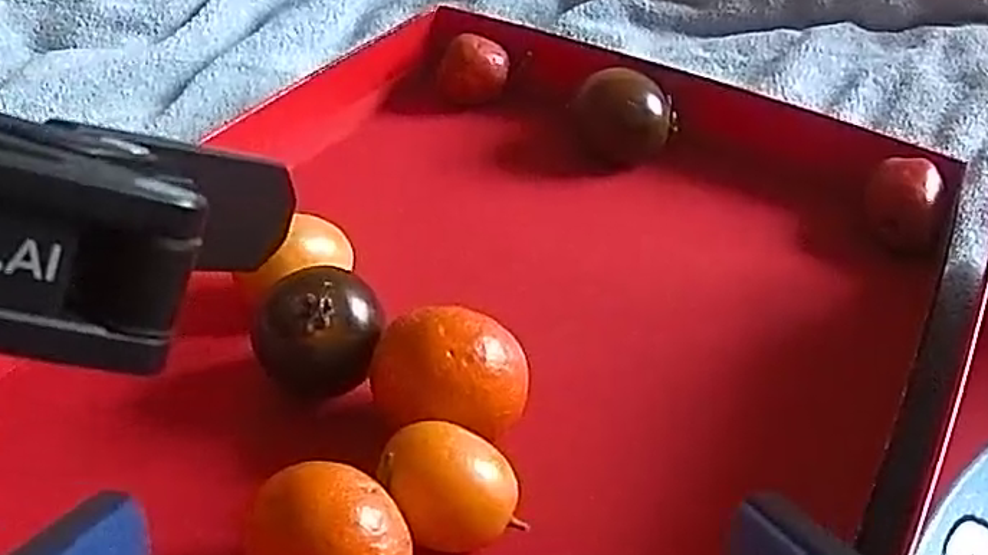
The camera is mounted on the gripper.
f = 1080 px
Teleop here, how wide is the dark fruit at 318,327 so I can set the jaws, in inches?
1.3 in.
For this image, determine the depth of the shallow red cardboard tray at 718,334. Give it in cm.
33.6 cm.
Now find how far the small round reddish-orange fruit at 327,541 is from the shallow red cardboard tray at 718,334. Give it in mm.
162 mm.
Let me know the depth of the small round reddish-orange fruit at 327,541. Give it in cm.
22.6 cm.
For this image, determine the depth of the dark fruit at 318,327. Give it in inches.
11.1 in.
